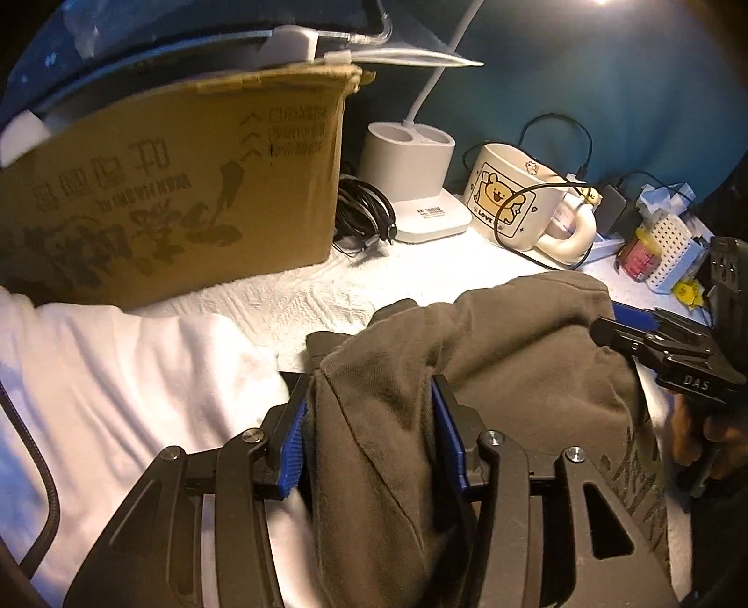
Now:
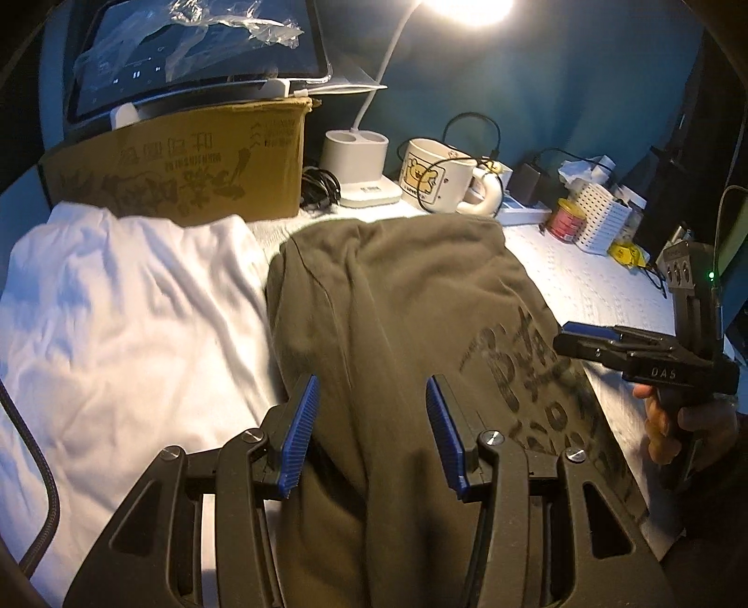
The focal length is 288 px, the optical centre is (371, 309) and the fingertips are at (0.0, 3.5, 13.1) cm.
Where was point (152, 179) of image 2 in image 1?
[87, 227]
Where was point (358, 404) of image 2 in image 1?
out of view
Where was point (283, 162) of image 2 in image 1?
[305, 180]
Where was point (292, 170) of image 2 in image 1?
[321, 193]
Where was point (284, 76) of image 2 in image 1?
[307, 25]
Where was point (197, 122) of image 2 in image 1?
[140, 122]
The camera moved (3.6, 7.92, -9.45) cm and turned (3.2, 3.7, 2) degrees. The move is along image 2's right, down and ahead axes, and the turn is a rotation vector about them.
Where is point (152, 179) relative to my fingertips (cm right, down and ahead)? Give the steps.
In image 1: (87, 227)
Lens distortion: too large to triangulate
Depth by eye ≈ 17.2 cm
Right of the camera ≈ -18.5 cm
Down from the camera ≈ -11.0 cm
From the fingertips = (right, down, depth) - fingertips = (-18.5, -11.0, 17.2) - (0.0, 3.5, 13.1) = (-18.5, -14.5, 4.1) cm
Between the fingers? no
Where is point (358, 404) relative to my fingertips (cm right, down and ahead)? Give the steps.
In image 1: out of view, so can't triangulate
Depth by eye ≈ 13.2 cm
Right of the camera = (x - centre x) * depth / focal length = (358 - 371) * 13.2 / 288 = -0.6 cm
Down from the camera = (y - centre y) * depth / focal length = (404 - 309) * 13.2 / 288 = 4.4 cm
From the fingertips = (right, down, depth) - fingertips = (-0.6, 4.4, 13.2) - (0.0, 3.5, 13.1) = (-0.6, 0.9, 0.1) cm
Between the fingers? maybe
